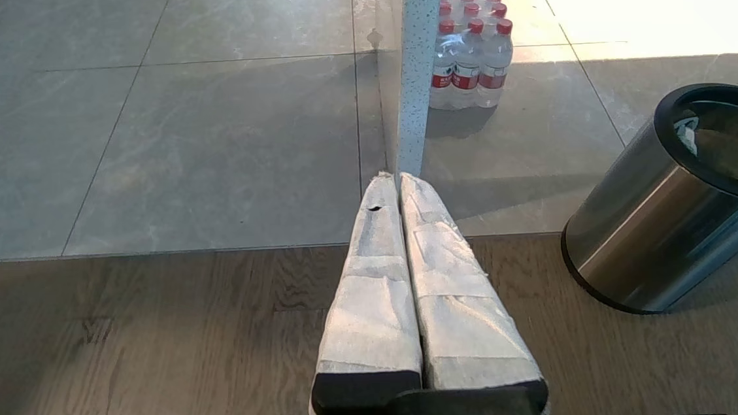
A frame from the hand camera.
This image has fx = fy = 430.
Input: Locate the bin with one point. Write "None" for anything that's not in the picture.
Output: 652,230
